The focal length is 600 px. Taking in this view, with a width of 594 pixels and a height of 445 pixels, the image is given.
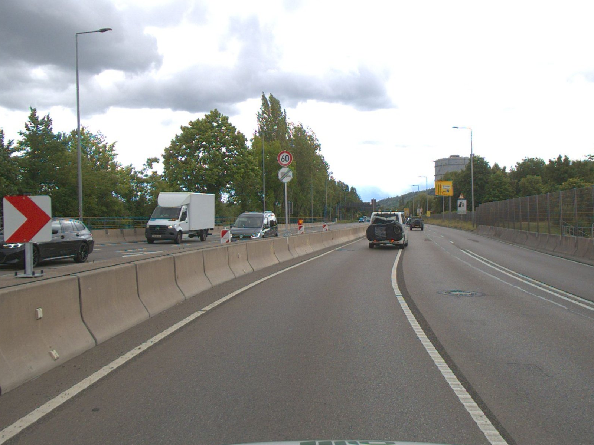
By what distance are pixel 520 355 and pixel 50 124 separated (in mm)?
34338

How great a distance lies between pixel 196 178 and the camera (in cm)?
6043

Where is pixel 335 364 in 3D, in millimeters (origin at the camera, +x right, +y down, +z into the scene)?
(418, 1467, 6478)

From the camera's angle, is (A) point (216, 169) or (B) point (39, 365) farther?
(A) point (216, 169)

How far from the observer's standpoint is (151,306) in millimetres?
9237

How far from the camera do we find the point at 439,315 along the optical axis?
981cm

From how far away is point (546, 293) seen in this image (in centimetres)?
1321

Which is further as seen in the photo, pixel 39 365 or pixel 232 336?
pixel 232 336

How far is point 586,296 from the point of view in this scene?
12599 mm

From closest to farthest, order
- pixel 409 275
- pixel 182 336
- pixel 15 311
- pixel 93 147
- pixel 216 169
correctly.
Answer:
pixel 15 311
pixel 182 336
pixel 409 275
pixel 93 147
pixel 216 169

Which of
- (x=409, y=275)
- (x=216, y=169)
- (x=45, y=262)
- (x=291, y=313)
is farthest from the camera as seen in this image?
(x=216, y=169)

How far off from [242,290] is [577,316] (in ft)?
21.4

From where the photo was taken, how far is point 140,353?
6.78m

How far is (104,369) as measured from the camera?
19.8 ft

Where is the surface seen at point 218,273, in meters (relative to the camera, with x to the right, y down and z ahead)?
(-1.80, 1.11, 13.90)

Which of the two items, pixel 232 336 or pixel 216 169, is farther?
pixel 216 169

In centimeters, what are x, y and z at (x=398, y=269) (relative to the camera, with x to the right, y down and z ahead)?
(319, 140, 1865)

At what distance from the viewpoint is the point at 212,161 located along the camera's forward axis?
6547 centimetres

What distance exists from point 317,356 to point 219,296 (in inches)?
201

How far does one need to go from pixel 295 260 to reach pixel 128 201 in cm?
3236

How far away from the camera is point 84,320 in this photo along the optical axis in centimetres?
707

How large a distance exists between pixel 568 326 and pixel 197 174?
53110 millimetres

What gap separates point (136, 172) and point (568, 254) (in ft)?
116
